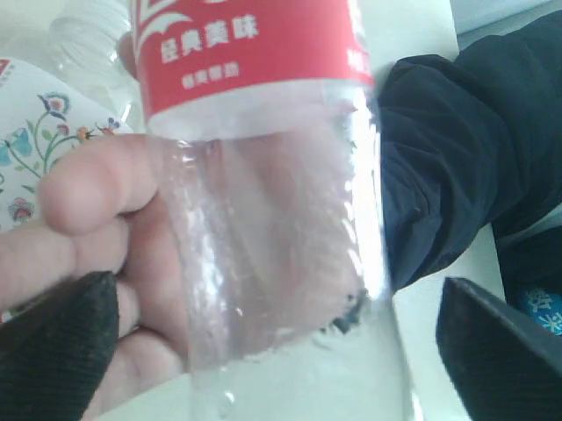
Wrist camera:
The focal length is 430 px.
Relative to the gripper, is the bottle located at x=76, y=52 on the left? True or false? true
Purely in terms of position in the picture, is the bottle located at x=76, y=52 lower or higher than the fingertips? higher
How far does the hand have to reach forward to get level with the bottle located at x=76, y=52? 14.0 centimeters
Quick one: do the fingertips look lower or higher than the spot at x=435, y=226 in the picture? lower
